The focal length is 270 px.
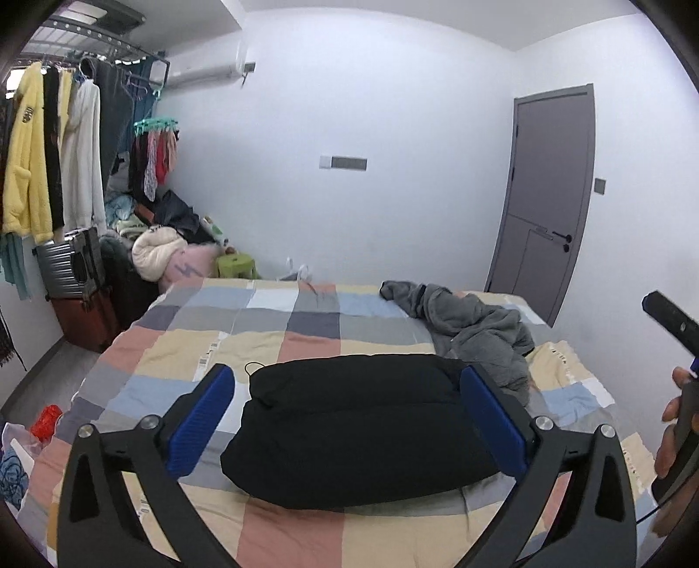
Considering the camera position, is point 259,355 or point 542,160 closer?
point 259,355

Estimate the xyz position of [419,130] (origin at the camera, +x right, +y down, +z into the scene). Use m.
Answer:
(0.509, -1.087, 1.584)

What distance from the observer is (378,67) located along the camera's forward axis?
137.6 cm

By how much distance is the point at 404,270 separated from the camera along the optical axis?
2.02m

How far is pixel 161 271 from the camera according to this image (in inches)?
53.98

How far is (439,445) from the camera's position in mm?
342

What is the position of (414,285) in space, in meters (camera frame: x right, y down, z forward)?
(0.264, -0.013, 1.018)

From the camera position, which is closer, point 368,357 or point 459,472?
point 459,472

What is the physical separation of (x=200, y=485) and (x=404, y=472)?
0.34 metres

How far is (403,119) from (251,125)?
1031 mm

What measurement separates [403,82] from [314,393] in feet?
6.33

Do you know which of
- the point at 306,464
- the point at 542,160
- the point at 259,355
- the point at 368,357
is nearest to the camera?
the point at 306,464

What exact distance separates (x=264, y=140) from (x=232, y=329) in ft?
4.53

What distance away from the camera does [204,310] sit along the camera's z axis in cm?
82.8

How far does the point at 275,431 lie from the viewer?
1.156 feet

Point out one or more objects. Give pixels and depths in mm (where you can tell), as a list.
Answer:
- black garment (363,431): 345 mm
- grey door (551,196): 1277 mm
- grey fleece garment (476,326): 769 mm
- silver suitcase (70,262)
- patchwork bedspread (302,323): 826 mm

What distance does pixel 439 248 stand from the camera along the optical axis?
1954mm

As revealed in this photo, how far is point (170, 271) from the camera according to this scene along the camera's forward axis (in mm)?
1404
